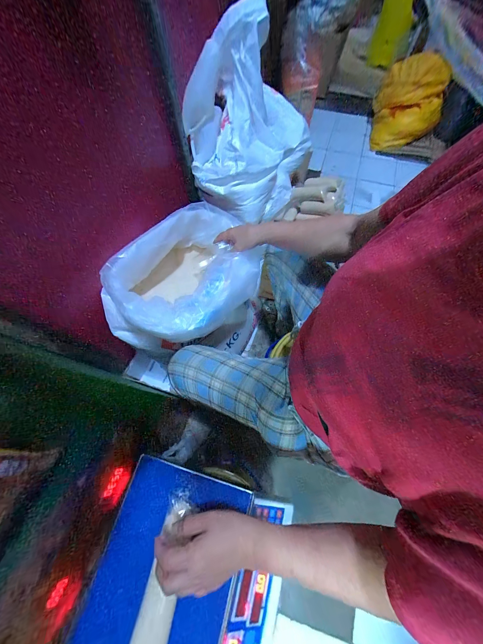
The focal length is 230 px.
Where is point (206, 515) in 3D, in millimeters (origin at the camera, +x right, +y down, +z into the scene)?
(-49, 268, 324)

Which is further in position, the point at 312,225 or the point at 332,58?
the point at 332,58

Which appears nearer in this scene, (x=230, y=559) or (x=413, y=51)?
(x=230, y=559)

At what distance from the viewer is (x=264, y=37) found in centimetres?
64.7

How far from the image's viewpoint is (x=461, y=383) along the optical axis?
0.679 ft

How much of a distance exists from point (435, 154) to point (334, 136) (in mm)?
559

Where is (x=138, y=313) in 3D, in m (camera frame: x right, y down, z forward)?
(-0.209, -0.017, 0.473)

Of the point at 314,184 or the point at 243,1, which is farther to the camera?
the point at 314,184

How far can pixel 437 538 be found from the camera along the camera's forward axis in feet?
0.543

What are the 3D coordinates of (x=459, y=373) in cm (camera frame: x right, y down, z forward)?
(19.9, 4.7, 21.3)

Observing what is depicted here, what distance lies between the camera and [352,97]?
1458mm

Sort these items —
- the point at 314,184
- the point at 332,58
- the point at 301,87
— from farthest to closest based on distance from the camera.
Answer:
the point at 332,58 > the point at 301,87 > the point at 314,184

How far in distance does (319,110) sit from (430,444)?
72.08 inches

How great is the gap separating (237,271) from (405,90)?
1.566m

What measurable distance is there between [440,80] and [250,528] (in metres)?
2.004

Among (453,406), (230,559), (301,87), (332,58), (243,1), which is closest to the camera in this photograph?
(453,406)

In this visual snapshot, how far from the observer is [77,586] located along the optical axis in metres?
0.422

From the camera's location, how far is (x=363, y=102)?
1455mm

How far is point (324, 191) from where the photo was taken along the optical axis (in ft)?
2.934

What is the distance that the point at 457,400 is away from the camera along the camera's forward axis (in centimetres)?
20.1

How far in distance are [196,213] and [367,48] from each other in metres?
1.737

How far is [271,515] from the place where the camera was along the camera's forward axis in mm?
445

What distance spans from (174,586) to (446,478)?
0.331 m
